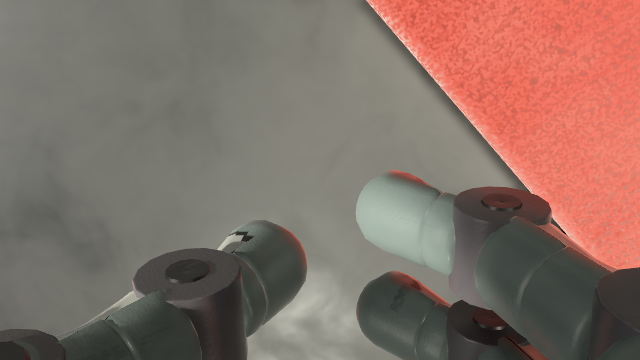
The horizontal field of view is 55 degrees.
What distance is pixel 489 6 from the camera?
0.36m

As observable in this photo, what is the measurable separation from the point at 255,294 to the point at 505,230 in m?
0.04

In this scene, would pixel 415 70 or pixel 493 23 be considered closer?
pixel 493 23

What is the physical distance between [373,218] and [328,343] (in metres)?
0.39

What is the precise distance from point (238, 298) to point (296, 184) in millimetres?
332

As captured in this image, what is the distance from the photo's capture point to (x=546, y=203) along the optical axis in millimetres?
102

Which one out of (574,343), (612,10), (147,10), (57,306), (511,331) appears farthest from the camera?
(57,306)

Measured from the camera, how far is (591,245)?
16.47 inches

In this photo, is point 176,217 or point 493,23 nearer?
point 493,23

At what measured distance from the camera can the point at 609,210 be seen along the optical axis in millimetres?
408

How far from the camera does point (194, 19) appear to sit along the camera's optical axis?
0.40 meters

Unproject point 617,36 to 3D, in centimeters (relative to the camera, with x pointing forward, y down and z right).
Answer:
(36.7, -8.6, 17.9)

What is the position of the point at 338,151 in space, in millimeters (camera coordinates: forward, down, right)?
(425, -20, 13)

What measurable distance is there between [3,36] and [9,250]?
0.536ft

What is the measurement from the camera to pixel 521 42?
1.218 ft

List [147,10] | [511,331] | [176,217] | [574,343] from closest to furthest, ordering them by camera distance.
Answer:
[574,343]
[511,331]
[147,10]
[176,217]

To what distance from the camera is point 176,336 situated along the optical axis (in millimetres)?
94

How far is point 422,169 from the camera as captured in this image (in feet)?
1.40

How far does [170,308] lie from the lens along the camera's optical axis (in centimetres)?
9.6

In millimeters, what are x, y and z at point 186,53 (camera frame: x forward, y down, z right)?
(406, -84, -89)

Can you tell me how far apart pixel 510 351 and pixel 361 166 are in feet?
1.08

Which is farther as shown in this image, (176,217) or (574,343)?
(176,217)

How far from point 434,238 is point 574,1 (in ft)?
1.02
